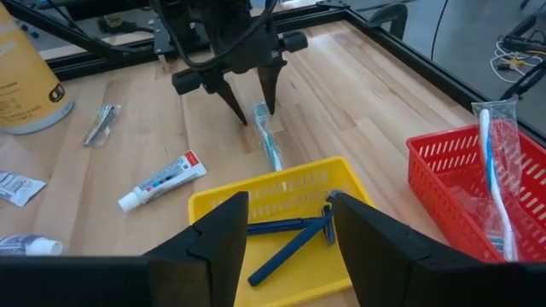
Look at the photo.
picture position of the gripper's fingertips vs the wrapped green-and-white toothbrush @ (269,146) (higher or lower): Lower
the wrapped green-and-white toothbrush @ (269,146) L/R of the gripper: Left
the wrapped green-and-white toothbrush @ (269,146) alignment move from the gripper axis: 14mm to the left, 62mm down
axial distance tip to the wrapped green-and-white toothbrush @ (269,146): 249mm
